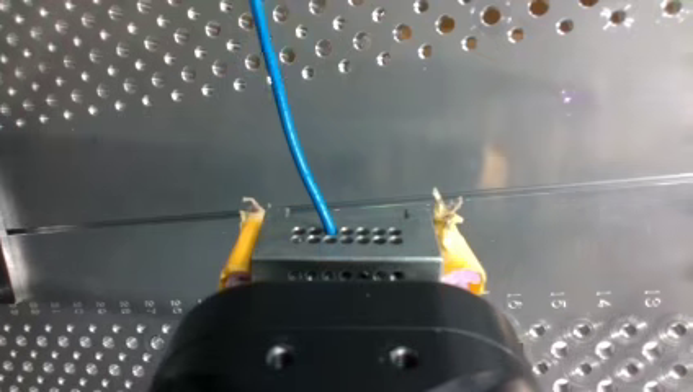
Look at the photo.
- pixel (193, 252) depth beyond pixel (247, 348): 22 cm
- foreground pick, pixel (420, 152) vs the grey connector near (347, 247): the grey connector near (347, 247)
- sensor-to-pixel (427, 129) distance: 26 cm
